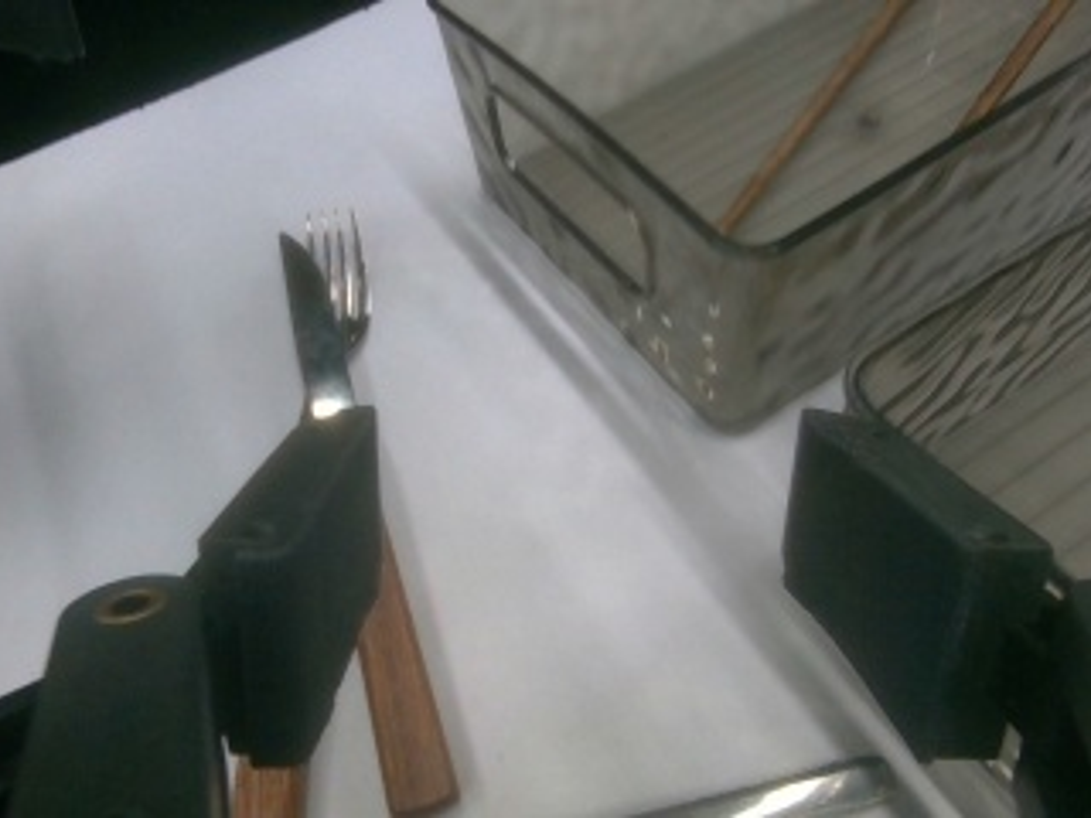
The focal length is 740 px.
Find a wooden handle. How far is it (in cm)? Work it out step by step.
Location: (421, 782)
Endpoints: (365, 683), (424, 668)
Span in pixels = sqrt((424 - 365)**2 + (683 - 668)**2) = 61 px
Physical span ~ 1.5 cm
Depth = focal length * physical span / span in pixels = 740 * 1.5 / 61 = 18.2 cm
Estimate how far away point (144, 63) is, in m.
1.008
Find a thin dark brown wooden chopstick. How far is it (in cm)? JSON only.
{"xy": [826, 90], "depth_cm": 28.4}
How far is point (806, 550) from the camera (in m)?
0.094
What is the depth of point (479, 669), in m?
0.191
